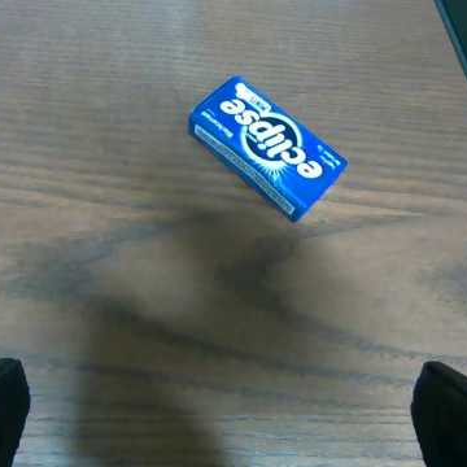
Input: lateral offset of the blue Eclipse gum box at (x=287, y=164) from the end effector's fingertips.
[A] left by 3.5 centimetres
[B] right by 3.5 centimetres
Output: [B] right by 3.5 centimetres
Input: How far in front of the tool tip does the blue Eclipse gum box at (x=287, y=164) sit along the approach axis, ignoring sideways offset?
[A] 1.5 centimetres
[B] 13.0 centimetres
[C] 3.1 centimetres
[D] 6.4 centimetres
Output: [B] 13.0 centimetres
